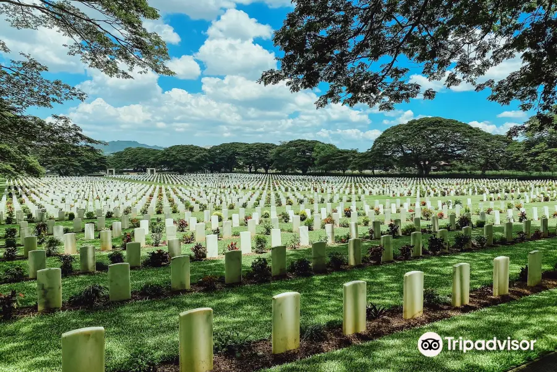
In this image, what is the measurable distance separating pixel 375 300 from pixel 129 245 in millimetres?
5198

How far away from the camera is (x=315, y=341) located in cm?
391

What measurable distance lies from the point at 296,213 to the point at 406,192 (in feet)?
50.3

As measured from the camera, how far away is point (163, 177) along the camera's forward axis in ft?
197

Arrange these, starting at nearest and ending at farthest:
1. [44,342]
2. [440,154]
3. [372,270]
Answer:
1. [44,342]
2. [372,270]
3. [440,154]

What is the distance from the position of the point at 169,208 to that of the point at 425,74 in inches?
517

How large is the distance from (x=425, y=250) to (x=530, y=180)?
5127 centimetres

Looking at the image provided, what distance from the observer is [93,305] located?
495cm

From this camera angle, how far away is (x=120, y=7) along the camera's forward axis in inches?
294

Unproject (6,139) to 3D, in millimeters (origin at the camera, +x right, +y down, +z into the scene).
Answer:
(-7187, -1218, 8570)

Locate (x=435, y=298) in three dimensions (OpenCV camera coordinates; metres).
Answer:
(2.38, 1.70, 4.92)

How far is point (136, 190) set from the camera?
27469 mm

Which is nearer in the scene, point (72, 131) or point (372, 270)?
point (372, 270)

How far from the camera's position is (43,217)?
14.3m

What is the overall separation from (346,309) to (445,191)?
2748cm

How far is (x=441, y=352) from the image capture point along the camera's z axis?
3.60 metres

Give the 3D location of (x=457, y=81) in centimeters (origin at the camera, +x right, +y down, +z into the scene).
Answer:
(545, -318, 990)

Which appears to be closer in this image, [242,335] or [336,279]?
[242,335]

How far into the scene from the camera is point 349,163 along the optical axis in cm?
6862

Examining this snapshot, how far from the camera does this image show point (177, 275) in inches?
222

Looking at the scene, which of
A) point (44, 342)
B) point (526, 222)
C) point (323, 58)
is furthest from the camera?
point (526, 222)

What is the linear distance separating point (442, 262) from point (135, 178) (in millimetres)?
61589

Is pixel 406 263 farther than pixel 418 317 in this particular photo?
Yes
